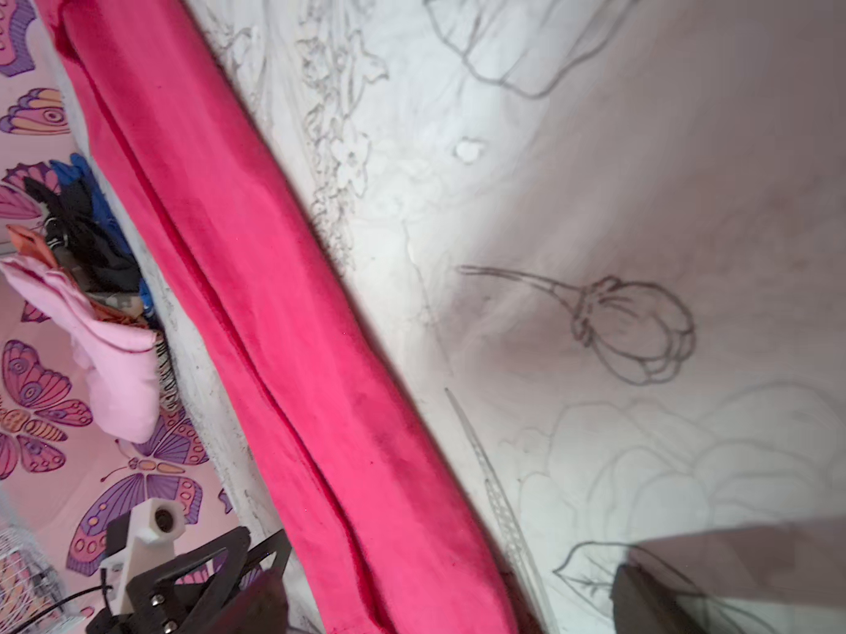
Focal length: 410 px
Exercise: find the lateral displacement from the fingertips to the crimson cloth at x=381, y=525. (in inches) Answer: 1.2 to the left
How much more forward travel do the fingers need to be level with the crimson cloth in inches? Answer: 2.6
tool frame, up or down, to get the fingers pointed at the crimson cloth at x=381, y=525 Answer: down
